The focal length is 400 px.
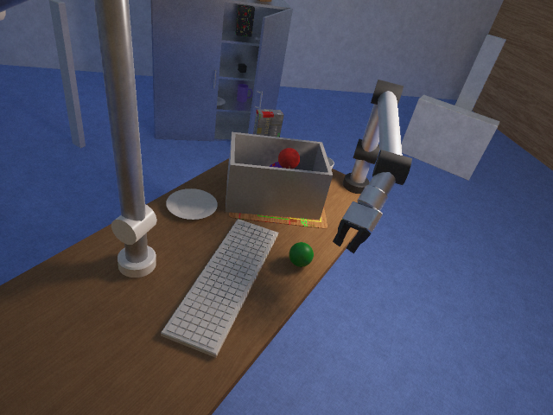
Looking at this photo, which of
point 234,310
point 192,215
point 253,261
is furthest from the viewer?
point 192,215

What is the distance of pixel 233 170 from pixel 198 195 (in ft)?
0.61

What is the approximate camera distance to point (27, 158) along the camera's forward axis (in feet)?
7.83

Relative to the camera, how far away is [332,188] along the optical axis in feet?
4.69

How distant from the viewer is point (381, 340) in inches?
69.08

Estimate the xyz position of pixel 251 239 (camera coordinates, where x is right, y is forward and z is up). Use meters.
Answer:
(-0.072, 1.124, -0.089)

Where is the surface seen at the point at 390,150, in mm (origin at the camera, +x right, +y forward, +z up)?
(285, 994, 141)

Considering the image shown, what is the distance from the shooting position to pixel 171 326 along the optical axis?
0.86 meters

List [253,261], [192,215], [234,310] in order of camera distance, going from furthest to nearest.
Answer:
[192,215]
[253,261]
[234,310]

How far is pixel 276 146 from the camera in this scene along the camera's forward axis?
51.61 inches

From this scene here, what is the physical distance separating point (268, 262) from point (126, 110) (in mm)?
544

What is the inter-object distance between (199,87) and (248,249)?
6.057 ft

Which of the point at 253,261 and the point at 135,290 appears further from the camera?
the point at 253,261

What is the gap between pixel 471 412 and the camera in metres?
1.55

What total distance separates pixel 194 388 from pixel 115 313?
0.831 feet

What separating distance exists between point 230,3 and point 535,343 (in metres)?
2.58

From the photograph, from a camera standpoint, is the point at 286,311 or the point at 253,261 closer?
the point at 286,311

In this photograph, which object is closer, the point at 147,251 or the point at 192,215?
the point at 147,251

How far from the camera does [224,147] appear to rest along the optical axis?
286.5cm

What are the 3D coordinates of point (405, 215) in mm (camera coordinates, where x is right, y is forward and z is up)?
(825, 2550, -52)

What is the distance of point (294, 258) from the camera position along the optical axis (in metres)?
1.06

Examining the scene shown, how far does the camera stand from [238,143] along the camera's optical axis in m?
1.30

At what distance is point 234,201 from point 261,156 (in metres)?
0.21
